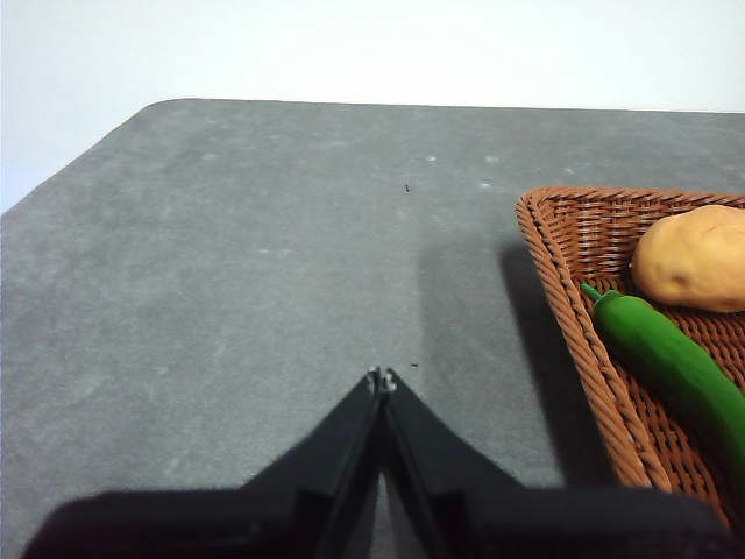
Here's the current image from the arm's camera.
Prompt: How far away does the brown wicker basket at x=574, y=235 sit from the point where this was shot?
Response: Roughly 36.4 centimetres

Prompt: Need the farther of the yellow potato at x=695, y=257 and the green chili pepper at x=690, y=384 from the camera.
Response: The yellow potato

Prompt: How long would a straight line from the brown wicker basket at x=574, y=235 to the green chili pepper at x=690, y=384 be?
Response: Roughly 14.2 centimetres

